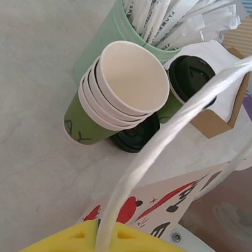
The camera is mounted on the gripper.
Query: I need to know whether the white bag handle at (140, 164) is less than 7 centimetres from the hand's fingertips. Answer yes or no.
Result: yes
